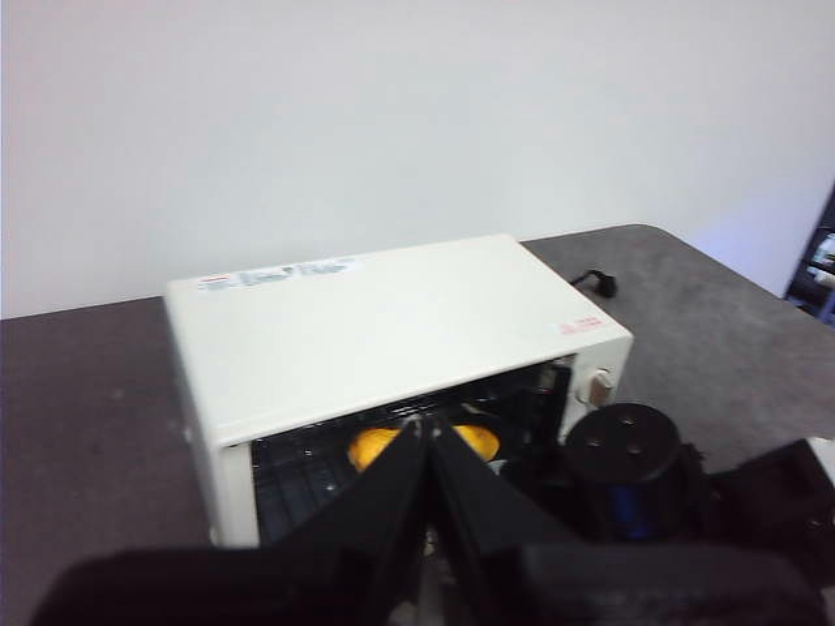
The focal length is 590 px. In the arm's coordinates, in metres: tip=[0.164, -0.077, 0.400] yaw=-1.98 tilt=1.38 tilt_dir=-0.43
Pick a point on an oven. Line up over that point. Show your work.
Oven: pixel (380, 320)
Spot straight below the gripper: below the image
Offset right in the image ≈ -0.022 m
Offset up in the image ≈ 0.319 m
Image right, in the arm's axes = (cos(yaw), sin(yaw)) = (cos(-1.98), sin(-1.98)) = (-0.398, -0.917)
Image up, in the arm's axes = (-sin(yaw), cos(yaw)) = (0.917, -0.398)
Move = offset right × image right + offset up × image up = -0.022 × (-0.398, -0.917) + 0.319 × (0.917, -0.398) = (0.301, -0.107) m
Target = tip + move = (0.164, -0.077) + (0.301, -0.107) = (0.465, -0.184) m
Length of the move = √(0.301² + (-0.107)²) = 0.319 m
Already lined up (within 0.02 m)? 0.319 ≥ 0.02, so no
